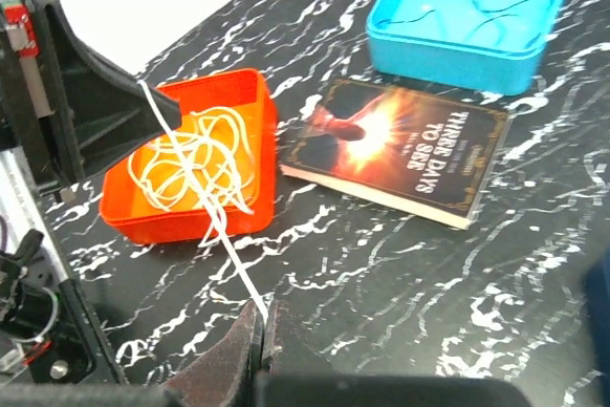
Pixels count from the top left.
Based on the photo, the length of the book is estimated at 8.2 in.
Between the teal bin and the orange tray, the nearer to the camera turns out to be the teal bin.
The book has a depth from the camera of 19.2 in.
